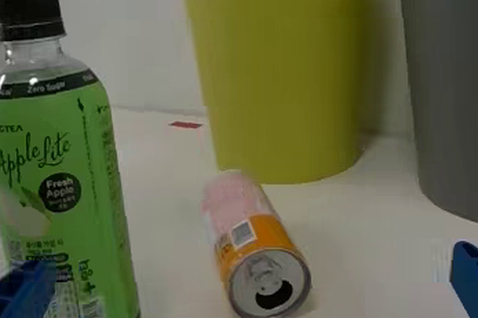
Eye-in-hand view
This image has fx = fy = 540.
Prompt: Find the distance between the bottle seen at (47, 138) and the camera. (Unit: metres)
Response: Around 0.245 metres.

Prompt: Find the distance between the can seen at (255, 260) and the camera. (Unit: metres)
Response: Around 0.318 metres.

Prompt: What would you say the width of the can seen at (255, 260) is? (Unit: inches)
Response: Around 1.8 inches.

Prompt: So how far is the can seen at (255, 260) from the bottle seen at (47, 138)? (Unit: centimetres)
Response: Around 14.2 centimetres.

